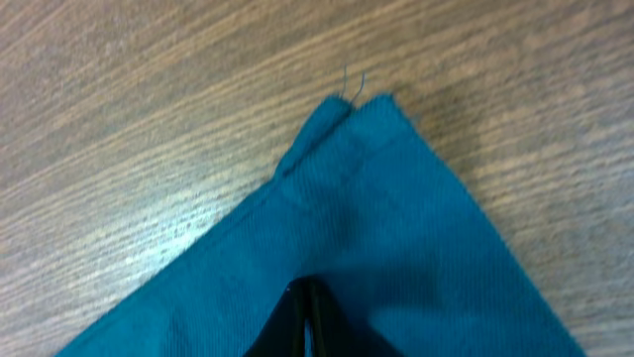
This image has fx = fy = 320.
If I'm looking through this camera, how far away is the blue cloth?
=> Estimated at 9.6 cm.
